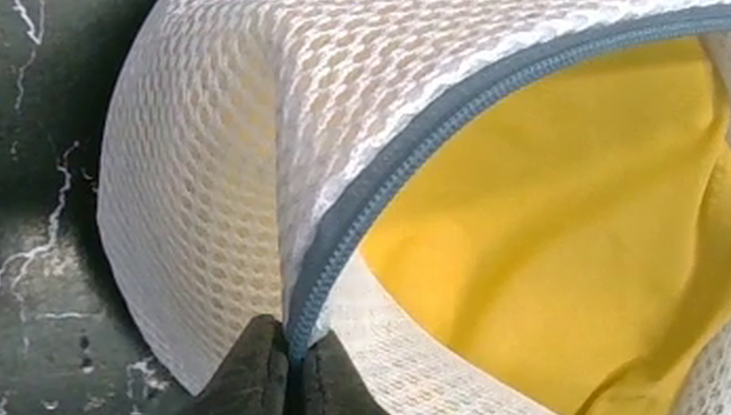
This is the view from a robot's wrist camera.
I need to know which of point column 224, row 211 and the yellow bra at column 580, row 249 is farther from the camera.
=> The yellow bra at column 580, row 249
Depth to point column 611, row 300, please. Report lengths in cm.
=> ~22 cm
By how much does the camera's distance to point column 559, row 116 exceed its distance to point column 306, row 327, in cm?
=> ~9 cm
